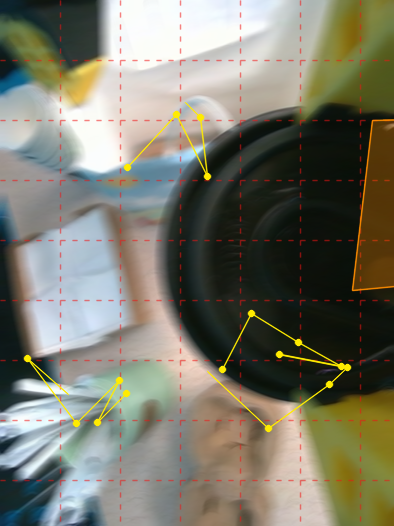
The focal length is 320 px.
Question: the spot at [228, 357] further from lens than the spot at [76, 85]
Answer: No.

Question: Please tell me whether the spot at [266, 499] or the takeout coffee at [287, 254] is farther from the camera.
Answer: The spot at [266, 499].

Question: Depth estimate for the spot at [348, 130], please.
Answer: Around 8.3 centimeters.

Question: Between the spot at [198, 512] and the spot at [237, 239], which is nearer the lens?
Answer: The spot at [237, 239].

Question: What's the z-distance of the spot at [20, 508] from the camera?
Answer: Around 45.7 centimeters.

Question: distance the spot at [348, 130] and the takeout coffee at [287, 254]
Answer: Around 3.6 centimeters.

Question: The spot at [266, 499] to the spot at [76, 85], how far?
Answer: Around 48.8 centimeters.

